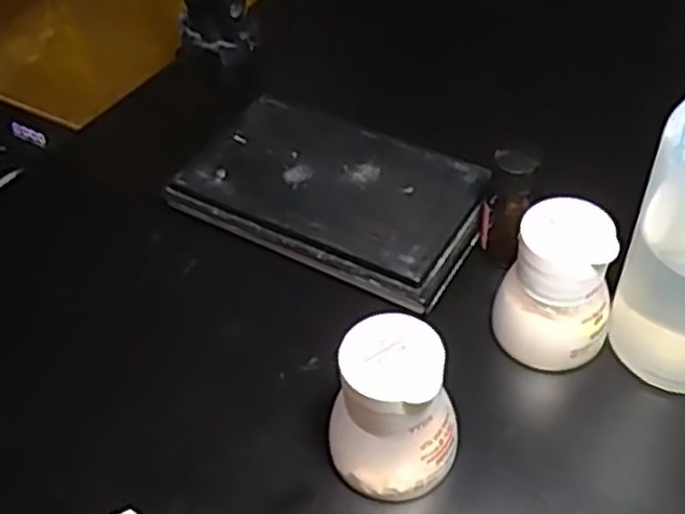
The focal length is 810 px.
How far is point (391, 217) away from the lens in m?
0.390

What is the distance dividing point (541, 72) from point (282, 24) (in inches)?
10.14

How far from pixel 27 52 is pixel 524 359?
0.592 metres

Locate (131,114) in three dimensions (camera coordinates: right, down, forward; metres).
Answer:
(-0.127, -0.086, 0.495)

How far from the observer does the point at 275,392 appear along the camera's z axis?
0.349 meters

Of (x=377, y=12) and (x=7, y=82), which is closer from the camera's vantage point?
(x=377, y=12)

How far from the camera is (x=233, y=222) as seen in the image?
0.407 m

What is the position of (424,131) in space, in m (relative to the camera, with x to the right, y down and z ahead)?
(0.072, -0.109, 0.699)

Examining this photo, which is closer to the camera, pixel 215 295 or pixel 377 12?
pixel 215 295

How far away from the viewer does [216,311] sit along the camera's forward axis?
0.384 m

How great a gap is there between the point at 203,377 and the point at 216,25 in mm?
258

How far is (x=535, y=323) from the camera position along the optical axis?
1.096ft

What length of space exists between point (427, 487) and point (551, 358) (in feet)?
0.255

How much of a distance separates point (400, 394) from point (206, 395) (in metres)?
0.111

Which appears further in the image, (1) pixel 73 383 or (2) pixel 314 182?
(1) pixel 73 383

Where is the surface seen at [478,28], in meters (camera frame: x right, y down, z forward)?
(0.120, -0.200, 0.708)

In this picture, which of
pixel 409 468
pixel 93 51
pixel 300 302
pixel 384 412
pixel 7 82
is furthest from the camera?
pixel 7 82

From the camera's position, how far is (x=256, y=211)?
0.393m

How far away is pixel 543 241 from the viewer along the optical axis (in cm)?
31.7

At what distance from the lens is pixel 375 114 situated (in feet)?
2.224

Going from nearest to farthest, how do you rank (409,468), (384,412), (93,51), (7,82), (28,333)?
(384,412), (409,468), (28,333), (93,51), (7,82)

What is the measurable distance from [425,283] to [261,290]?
77mm

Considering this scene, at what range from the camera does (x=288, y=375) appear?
354 millimetres
